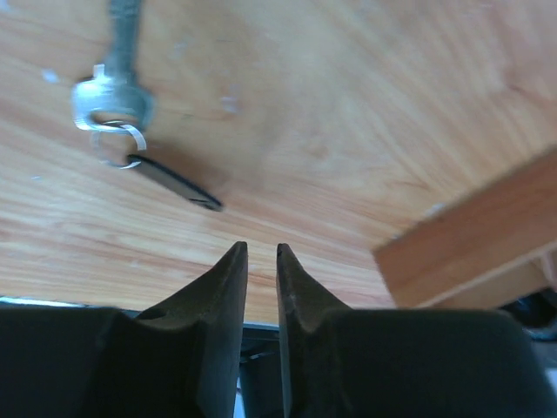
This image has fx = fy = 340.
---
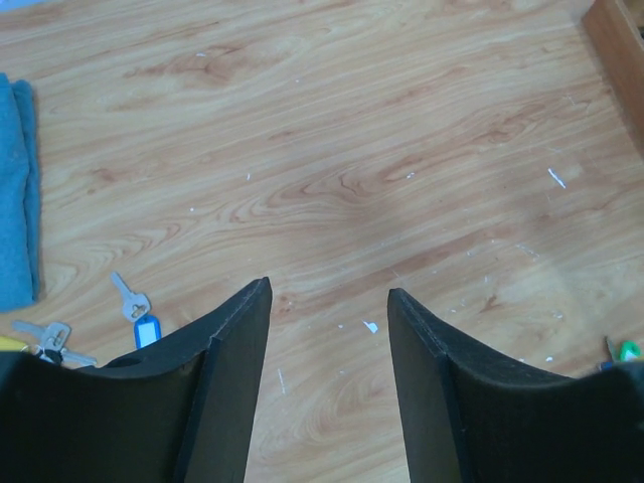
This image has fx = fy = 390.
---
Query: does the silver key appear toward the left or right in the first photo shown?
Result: left
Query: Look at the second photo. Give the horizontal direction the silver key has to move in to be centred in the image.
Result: right
